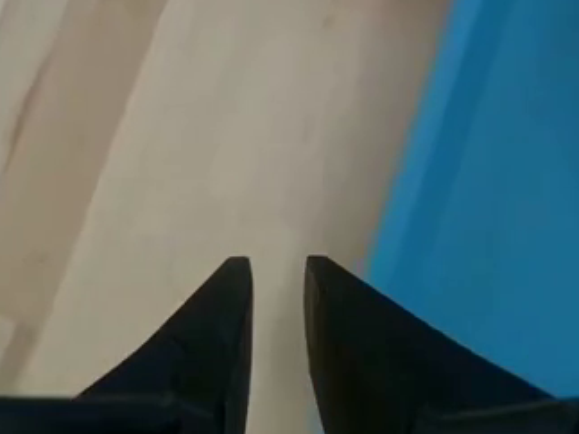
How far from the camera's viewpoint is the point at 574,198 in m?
0.253

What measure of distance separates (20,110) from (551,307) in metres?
0.262

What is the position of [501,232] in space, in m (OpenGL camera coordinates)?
(0.087, -0.006, -0.256)

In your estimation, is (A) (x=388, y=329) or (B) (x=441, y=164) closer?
(A) (x=388, y=329)

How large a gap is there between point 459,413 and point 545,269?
0.211 meters

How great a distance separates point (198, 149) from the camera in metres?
0.270

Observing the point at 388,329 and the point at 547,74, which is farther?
the point at 547,74

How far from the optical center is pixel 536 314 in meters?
0.251

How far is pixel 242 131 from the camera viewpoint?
0.882ft

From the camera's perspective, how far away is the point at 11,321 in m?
0.274

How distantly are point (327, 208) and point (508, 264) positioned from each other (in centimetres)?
7.8

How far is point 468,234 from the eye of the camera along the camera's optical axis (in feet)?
0.844

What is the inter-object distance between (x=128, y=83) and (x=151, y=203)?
0.061 metres

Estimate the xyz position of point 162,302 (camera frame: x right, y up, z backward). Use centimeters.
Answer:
(-5.8, -3.9, -26.2)

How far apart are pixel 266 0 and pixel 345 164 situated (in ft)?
0.284

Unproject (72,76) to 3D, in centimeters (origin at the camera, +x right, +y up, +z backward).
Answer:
(-11.0, 7.1, -27.9)

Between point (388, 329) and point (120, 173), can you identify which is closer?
point (388, 329)

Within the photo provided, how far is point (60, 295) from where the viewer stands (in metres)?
0.273

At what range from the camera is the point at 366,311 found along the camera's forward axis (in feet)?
0.282

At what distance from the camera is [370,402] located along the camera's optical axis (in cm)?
7.2

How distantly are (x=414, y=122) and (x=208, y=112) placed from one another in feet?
0.305
